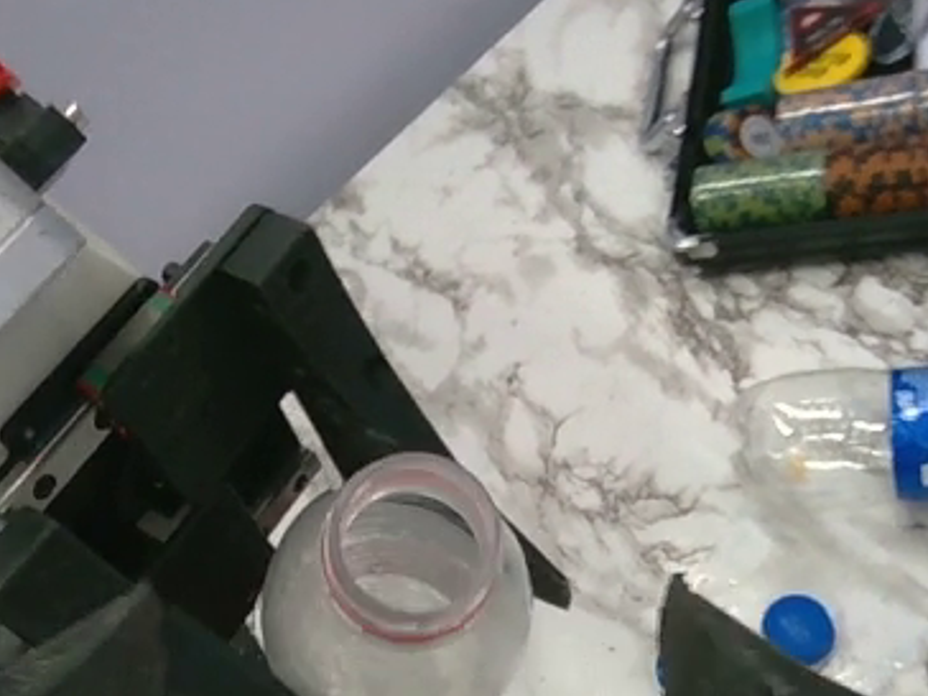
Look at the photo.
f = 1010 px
Prompt: Going by the photo, to move the bottle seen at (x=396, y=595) to where the blue cap seen at (x=796, y=623) is, would you go right or left?
[a] right
[b] left
Response: a

Prompt: Depth from the camera, the bottle as reference: is the blue cap seen at (x=796, y=623) closer or farther?
[a] closer
[b] farther
Response: b

